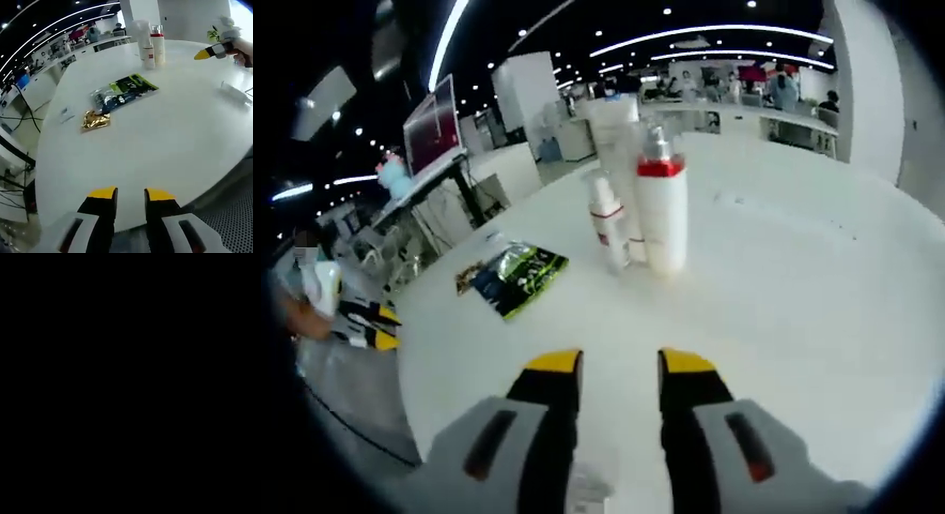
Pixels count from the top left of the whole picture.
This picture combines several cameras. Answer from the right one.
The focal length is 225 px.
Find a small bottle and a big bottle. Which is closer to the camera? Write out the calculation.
Small bottle: at (609, 225), depth ≈ 22.1 cm
Big bottle: at (661, 214), depth ≈ 19.4 cm
Compare the depths: 19.4 < 22.1
Answer: big bottle
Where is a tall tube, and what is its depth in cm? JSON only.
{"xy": [612, 134], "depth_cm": 18.8}
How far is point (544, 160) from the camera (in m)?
4.14
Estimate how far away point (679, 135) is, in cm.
78.4
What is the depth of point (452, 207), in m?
1.39
